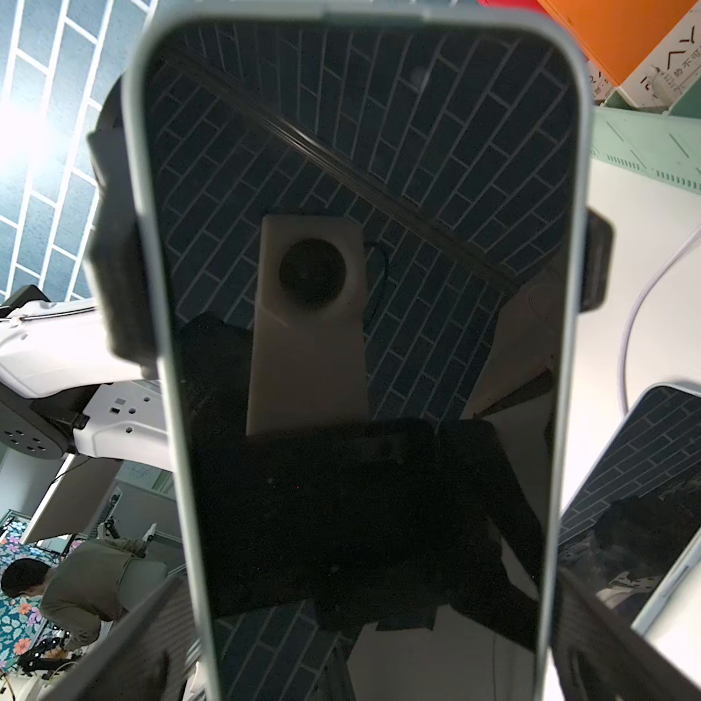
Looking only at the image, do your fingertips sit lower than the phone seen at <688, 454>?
Yes

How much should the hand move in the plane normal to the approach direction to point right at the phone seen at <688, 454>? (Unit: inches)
Right: 7.8 inches, then down: 2.5 inches

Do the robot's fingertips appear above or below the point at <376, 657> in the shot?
Above

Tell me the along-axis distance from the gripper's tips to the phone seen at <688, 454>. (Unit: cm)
12.5 centimeters

